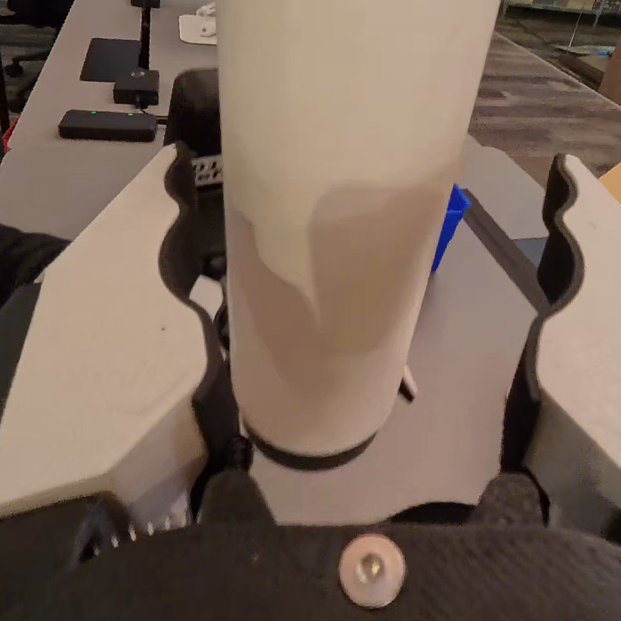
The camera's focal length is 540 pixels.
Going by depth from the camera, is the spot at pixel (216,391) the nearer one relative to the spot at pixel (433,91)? yes
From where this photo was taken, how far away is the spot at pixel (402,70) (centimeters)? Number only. 10.9
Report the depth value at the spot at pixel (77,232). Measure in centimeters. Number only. 61.8
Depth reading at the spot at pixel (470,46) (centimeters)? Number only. 11.1
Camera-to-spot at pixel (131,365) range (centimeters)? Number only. 8.0
